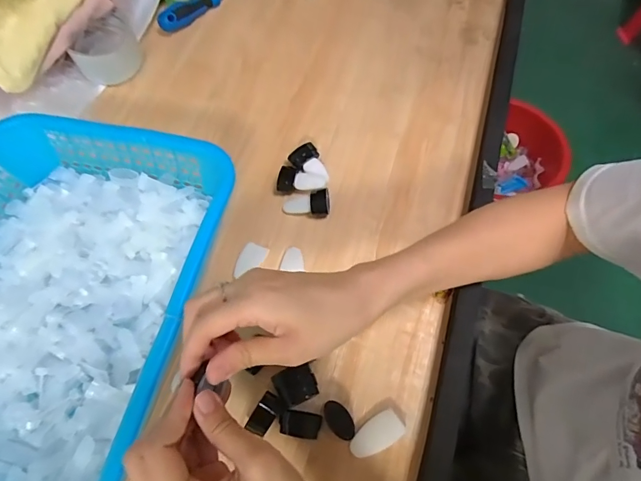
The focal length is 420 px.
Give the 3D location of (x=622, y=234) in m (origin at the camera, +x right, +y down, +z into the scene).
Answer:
(0.218, -0.004, 0.304)

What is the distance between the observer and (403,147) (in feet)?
1.62

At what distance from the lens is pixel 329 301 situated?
27.1cm

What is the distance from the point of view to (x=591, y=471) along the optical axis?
338mm

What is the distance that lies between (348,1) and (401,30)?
10.0 cm

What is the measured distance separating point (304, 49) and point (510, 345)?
1.464 ft

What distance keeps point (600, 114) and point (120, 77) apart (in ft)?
4.82

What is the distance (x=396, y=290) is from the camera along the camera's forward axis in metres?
0.29

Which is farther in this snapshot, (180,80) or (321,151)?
(180,80)

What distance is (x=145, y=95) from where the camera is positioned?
0.54 m

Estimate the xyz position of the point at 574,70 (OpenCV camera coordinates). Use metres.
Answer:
(0.877, -0.587, 1.455)

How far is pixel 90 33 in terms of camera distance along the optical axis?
56.7 centimetres

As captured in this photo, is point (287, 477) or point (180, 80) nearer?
point (287, 477)

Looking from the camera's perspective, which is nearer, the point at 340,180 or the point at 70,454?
the point at 70,454

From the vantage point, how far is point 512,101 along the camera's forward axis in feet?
3.22

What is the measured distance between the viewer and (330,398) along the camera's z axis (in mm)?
364

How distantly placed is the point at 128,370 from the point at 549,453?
37.3 centimetres

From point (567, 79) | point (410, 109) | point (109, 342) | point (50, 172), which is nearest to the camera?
point (109, 342)

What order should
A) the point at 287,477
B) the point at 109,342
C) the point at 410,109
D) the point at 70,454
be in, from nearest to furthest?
1. the point at 287,477
2. the point at 70,454
3. the point at 109,342
4. the point at 410,109

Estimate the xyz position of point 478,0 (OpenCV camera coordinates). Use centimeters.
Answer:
(23.1, -35.1, 61.9)

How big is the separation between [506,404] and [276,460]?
0.918 feet

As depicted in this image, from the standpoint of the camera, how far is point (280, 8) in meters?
0.62

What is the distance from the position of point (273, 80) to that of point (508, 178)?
65.6 cm
